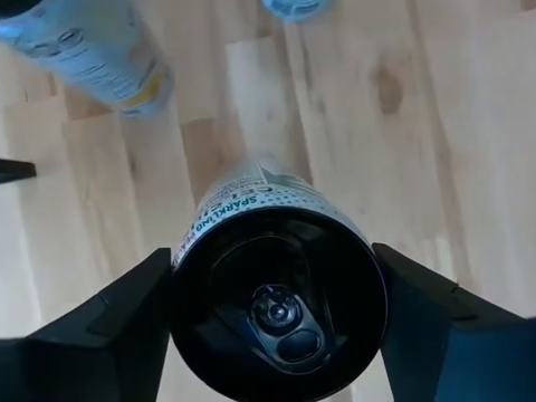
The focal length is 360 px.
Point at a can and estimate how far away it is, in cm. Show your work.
Location: (280, 302)
Endpoints: (191, 228), (361, 371)
Apparent size = √((361 - 191)² + (371 - 228)²) = 222 px
True size ≈ 5.0 cm
Distance from the camera = focal length · true size / apparent size = 360 · 5.0 / 222 = 8.1 cm
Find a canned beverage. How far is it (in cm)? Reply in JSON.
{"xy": [84, 38], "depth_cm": 14.5}
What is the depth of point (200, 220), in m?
0.09
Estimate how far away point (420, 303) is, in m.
0.07
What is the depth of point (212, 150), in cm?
26.8
